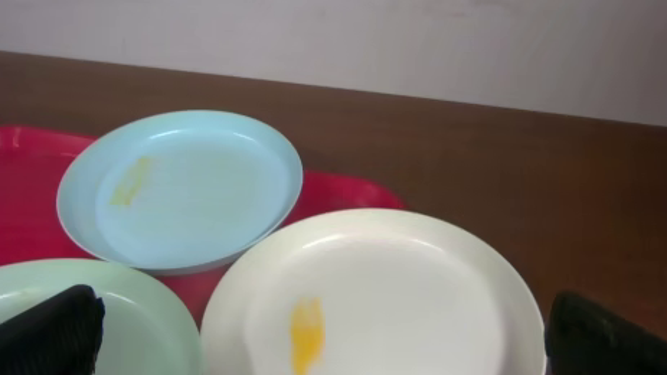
How should I move, left or right, to get my gripper in line with the white plate seen at x=419, y=297?
right
What's the range from the camera to the white plate seen at x=419, y=297, in cm? Number only.
28.9
